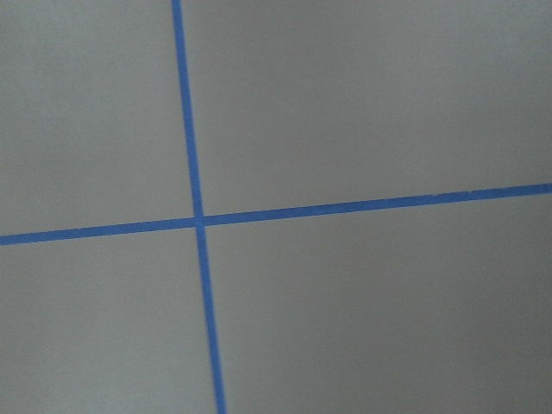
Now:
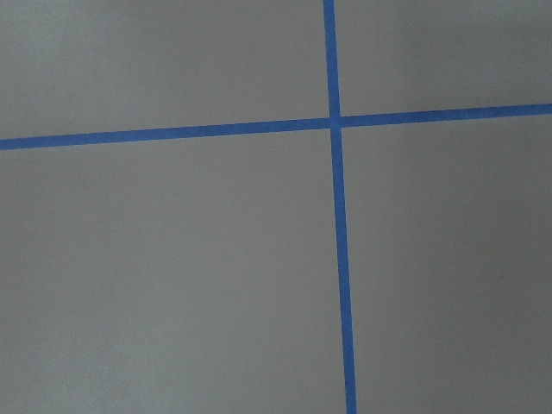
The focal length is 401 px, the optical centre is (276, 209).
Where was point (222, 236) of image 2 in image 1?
[133, 322]
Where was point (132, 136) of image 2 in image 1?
[53, 235]
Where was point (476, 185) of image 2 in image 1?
[361, 268]
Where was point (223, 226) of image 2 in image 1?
[134, 312]
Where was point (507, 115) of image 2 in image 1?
[386, 202]
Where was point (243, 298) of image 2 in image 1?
[153, 379]
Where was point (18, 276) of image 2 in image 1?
out of view
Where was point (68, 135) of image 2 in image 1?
[1, 236]
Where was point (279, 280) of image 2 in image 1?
[184, 362]
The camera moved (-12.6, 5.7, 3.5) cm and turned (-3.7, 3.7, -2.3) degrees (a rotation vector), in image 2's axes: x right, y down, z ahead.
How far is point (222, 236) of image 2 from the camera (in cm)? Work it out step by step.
In image 1: (133, 322)
Lens distortion: small
With the camera's turn undone = (133, 322) rotated by (3.7, -3.7, 2.3) degrees = (102, 291)
Disparity in x = 102 - 222 = -120 px
Pixels from centre = 102 - 276 = -174 px
Depth = (focal length * move right - pixels from centre * move ahead) / disparity = (401 * (-12.6) - (-174) * 3.5) / (-120) = (-5052.6 - (-609)) / (-120) = -4443.6 / (-120) = 37.0 cm
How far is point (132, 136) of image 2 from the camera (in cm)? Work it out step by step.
In image 1: (53, 235)
Lens distortion: small
With the camera's turn undone = (53, 235) rotated by (3.7, -3.7, 2.3) degrees = (18, 200)
Disparity in x = 18 - 132 = -114 px
Pixels from centre = 18 - 276 = -258 px
Depth = (focal length * move right - pixels from centre * move ahead) / disparity = (401 * (-12.6) - (-258) * 3.5) / (-114) = (-5052.6 - (-903)) / (-114) = -4149.6 / (-114) = 36.4 cm
